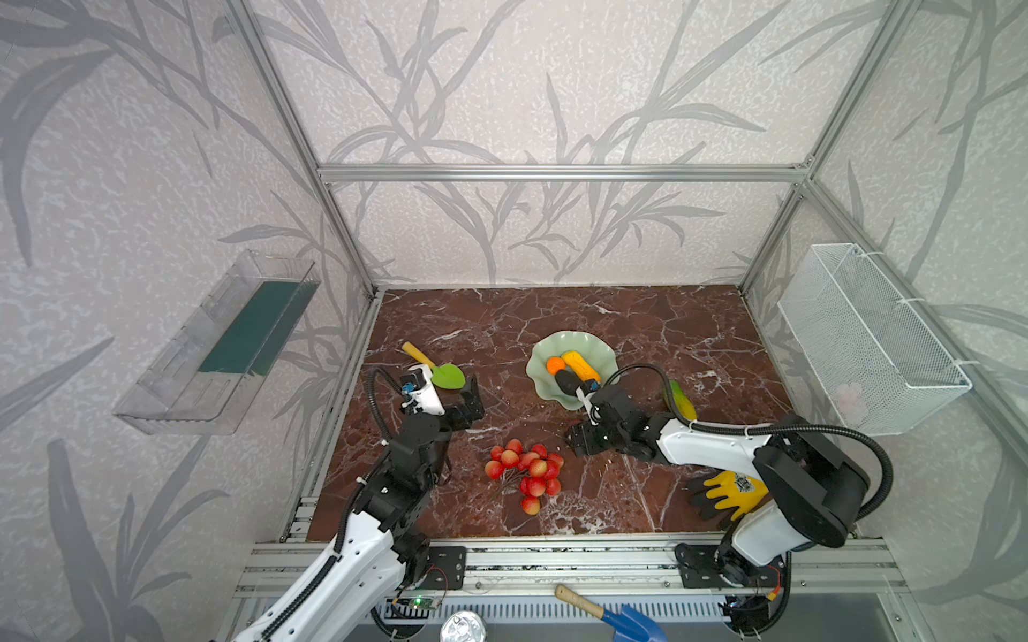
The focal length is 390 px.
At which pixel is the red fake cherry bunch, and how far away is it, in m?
(535, 473), 0.783 m
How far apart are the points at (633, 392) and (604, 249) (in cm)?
44.0
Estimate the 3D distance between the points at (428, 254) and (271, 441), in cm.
61.8
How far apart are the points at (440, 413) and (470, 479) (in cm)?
26.6
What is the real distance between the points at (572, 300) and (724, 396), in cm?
49.4
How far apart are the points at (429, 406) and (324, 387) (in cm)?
52.7
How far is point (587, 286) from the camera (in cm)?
126.3
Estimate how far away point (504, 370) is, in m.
1.048
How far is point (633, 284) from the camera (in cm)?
128.0
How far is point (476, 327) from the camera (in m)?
1.138
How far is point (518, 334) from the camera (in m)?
1.122
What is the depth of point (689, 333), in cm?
113.7
